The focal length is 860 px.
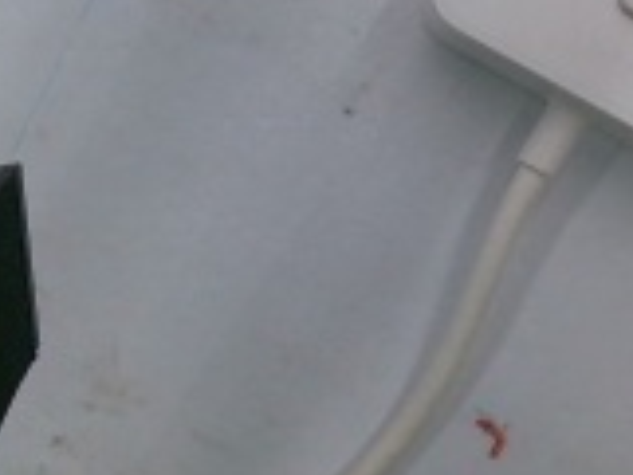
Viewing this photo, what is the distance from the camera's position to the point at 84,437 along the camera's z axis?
0.239 metres

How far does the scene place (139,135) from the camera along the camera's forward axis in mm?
229

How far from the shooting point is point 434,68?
22.0cm

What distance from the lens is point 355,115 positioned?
22.3cm

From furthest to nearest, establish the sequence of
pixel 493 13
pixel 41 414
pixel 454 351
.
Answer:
1. pixel 41 414
2. pixel 454 351
3. pixel 493 13

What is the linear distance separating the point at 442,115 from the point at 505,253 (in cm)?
3.9

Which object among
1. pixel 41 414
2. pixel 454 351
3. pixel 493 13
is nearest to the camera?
pixel 493 13

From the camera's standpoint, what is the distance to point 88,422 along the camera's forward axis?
0.238 meters

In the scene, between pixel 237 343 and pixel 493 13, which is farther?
pixel 237 343

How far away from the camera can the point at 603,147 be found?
0.712ft

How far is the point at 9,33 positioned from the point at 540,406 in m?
0.174

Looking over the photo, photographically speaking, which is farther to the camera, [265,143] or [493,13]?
[265,143]

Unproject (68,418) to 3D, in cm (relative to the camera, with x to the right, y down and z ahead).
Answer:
(-7.0, 5.1, 23.9)

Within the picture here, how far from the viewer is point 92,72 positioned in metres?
0.228

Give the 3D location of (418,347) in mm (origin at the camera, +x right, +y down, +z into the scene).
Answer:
(26, 29, 226)

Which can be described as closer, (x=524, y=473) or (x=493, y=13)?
(x=493, y=13)

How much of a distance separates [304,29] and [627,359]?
0.118 metres

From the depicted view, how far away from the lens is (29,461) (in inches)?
9.49

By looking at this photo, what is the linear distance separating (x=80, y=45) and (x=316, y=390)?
113 mm

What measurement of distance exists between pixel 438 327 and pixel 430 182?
38 millimetres

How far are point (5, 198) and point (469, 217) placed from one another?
14.2 centimetres

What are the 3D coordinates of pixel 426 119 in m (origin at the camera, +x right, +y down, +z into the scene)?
(0.028, -0.031, 0.221)

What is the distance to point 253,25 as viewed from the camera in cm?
22.3
